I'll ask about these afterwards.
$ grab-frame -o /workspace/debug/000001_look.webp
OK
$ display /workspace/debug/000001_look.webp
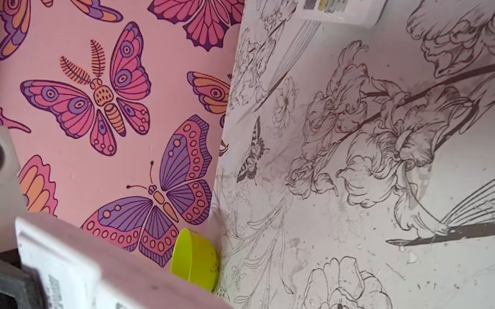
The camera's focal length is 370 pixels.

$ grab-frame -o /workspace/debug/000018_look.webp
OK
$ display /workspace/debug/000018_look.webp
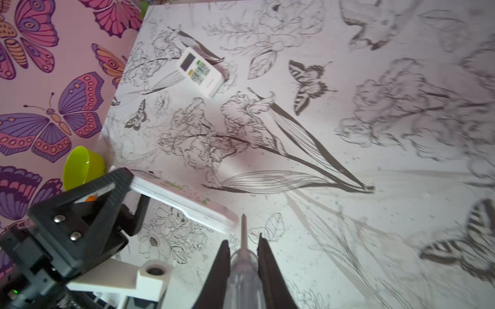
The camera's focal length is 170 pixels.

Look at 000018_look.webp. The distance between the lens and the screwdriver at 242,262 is 75mm.
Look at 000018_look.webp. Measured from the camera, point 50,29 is 419mm away.
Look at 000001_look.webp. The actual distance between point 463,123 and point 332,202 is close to 119mm.
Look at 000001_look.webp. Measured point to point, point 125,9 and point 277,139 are 378mm apart.
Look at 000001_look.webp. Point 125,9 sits 648mm from the camera.
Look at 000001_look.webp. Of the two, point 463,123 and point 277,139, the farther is point 277,139.
